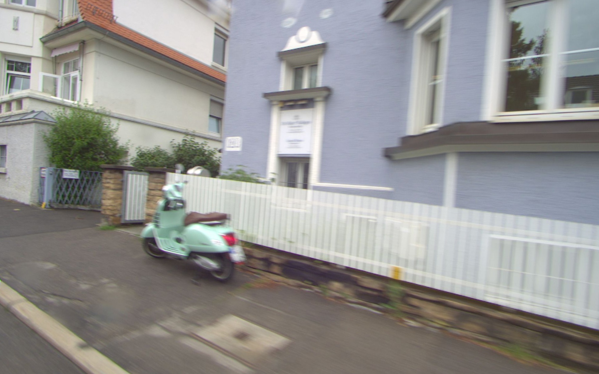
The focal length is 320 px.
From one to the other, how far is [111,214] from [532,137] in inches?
294

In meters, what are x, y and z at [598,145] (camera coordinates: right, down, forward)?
(3.20, -0.43, 3.43)

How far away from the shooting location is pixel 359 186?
5.94m

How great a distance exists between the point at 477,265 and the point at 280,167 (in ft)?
15.1

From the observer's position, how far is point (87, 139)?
9.34 metres

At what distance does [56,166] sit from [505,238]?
10596mm

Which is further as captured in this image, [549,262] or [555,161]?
[555,161]

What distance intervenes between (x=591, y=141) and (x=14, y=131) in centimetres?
1315

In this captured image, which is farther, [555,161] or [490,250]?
[555,161]

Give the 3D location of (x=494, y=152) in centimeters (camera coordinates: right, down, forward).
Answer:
(241, -41, 396)

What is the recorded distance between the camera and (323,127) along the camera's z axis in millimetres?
6446

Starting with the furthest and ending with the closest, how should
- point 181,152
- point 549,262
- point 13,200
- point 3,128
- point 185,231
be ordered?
point 181,152 > point 3,128 > point 13,200 > point 185,231 > point 549,262

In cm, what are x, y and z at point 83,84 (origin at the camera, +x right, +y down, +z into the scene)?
(-745, -338, 1127)

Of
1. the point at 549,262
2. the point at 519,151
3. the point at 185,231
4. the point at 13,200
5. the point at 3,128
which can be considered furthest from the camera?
the point at 3,128

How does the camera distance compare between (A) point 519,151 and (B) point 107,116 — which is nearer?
(A) point 519,151

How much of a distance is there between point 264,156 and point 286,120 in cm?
90

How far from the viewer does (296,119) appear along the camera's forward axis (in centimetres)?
679

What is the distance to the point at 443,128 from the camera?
4.48 meters

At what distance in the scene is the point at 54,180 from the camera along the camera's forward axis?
8.80 meters

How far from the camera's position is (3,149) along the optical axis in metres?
10.5

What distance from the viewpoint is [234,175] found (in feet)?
20.4

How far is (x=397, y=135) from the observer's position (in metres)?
5.63

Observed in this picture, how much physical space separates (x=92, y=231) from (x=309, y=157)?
15.2ft
